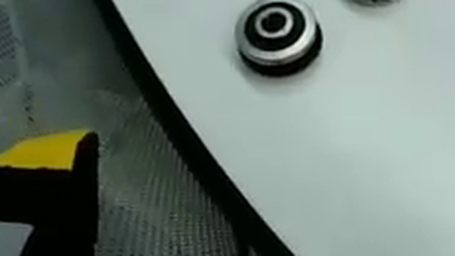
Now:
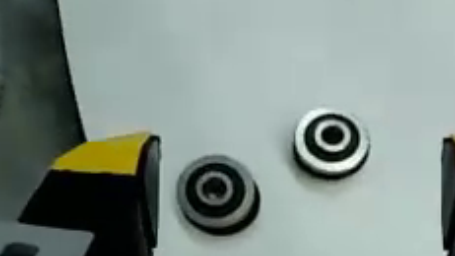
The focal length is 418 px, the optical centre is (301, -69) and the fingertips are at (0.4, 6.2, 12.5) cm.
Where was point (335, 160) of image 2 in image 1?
out of view
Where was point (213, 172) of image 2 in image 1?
[272, 8]
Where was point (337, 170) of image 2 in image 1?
out of view
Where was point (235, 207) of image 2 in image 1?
[297, 39]
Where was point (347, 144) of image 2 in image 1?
out of view
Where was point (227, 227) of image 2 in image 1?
[288, 64]
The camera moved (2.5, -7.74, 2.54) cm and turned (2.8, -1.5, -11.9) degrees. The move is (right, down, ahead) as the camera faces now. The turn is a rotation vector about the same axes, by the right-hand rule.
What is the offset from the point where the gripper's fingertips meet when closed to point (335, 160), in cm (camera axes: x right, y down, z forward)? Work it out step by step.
In image 1: out of view, so can't triangulate
Depth ≈ 19.9 cm
Right of the camera ≈ 1.8 cm
Down from the camera ≈ 12.3 cm
Offset = (right, down, depth) - fingertips = (1.8, 12.3, 19.9) - (0.4, 6.2, 12.5) = (1.4, 6.1, 7.4) cm
Between the fingers? no
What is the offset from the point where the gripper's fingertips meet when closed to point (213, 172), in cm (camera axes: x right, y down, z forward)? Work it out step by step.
In image 1: (272, 8)
Lens distortion: too large to triangulate
Depth ≈ 19.2 cm
Right of the camera ≈ -4.7 cm
Down from the camera ≈ 12.8 cm
Offset = (right, down, depth) - fingertips = (-4.7, 12.8, 19.2) - (0.4, 6.2, 12.5) = (-5.1, 6.6, 6.7) cm
Between the fingers? no
